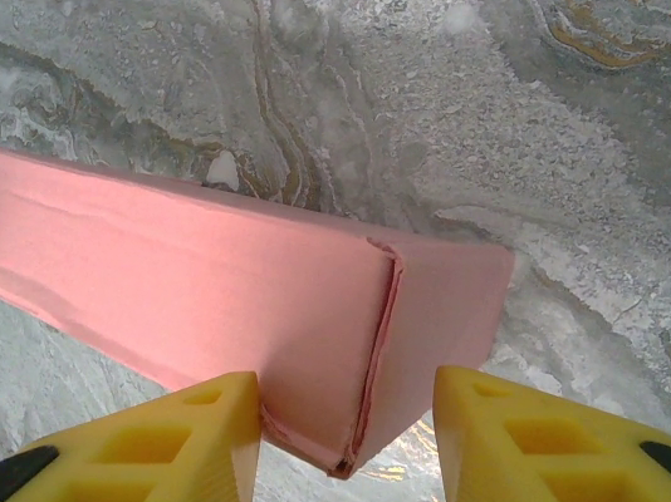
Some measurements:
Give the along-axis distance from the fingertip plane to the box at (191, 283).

1.8 centimetres

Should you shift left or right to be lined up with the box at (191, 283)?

left

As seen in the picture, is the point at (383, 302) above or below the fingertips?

above

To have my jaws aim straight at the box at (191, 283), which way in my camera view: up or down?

up

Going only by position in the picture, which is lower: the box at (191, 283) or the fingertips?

the fingertips

